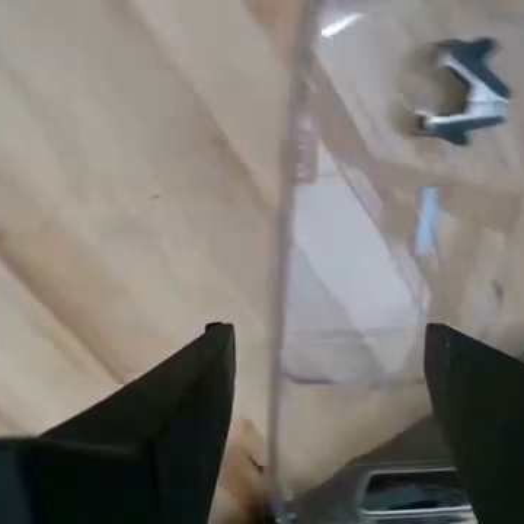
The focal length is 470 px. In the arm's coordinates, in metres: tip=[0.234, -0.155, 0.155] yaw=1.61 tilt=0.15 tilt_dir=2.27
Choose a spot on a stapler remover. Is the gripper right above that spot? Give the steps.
Stapler remover: pixel (483, 95)
Where the gripper would land: (275, 224)
Gap right in the picture ≈ 0.112 m
Gap up in the picture ≈ 0.070 m
Picture right, in the arm's axes = (cos(yaw), sin(yaw)) = (cos(1.61), sin(1.61)) = (-0.039, 0.999)
Picture up, in the arm's axes = (-sin(yaw), cos(yaw)) = (-0.999, -0.039)
Move = gap right × picture right + gap up × picture up = 0.112 × (-0.039, 0.999) + 0.070 × (-0.999, -0.039) = (-0.074, 0.109) m
Target = tip + move = (0.234, -0.155) + (-0.074, 0.109) = (0.160, -0.046) m
Distance to move = √((-0.074)² + 0.109²) = 0.132 m
Lined up (within 0.02 m)? 0.132 ≥ 0.02, so no
